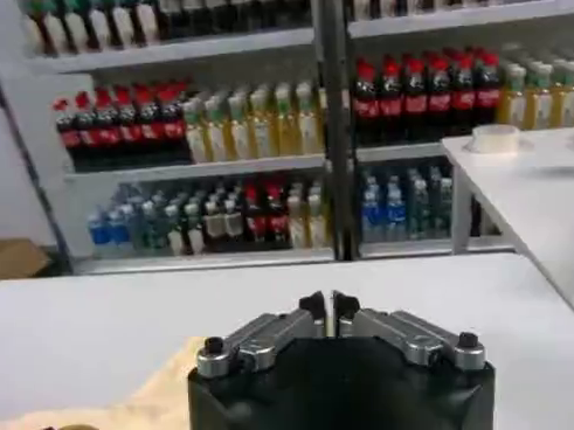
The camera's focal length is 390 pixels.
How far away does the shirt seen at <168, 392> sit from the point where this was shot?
35.1 cm
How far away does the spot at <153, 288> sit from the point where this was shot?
51.5 cm
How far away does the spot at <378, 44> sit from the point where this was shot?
128.7 cm
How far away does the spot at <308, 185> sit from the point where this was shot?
140.4 cm
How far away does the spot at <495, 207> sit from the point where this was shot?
59.3 cm
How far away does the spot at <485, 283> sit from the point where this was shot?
42.3 cm
